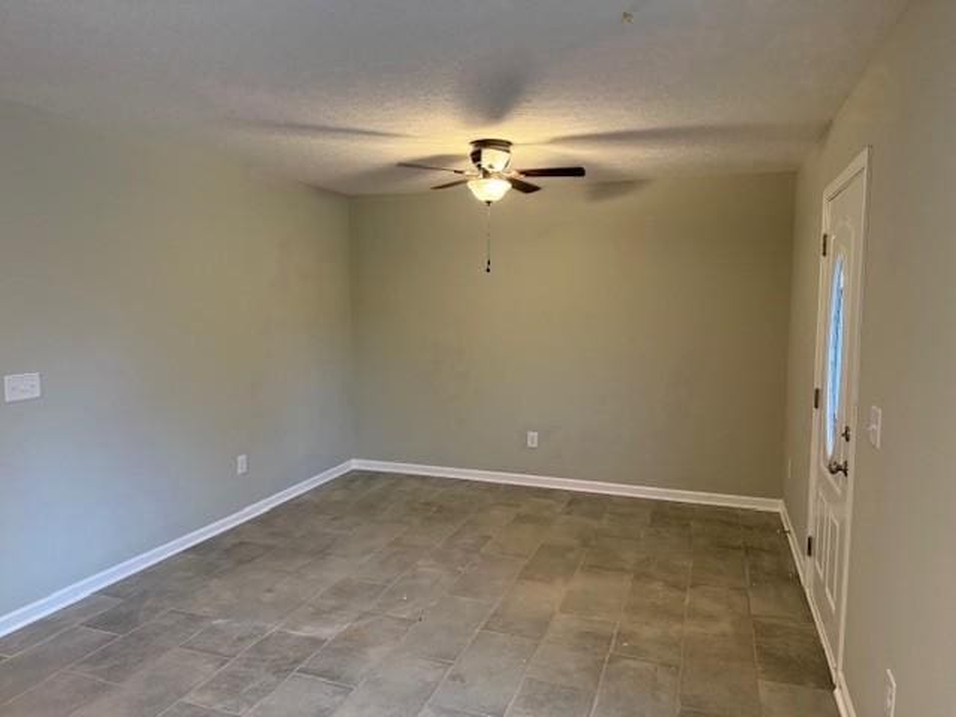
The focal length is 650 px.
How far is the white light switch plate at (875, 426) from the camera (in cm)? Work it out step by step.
Endpoints: (876, 405), (873, 447)
Real size ≈ 13.5 cm
Size in the image = √((876 - 873)² + (447 - 405)²) = 42 px
Distance = focal length · real size / size in the image = 650 · 13.5 / 42 = 208.9 cm
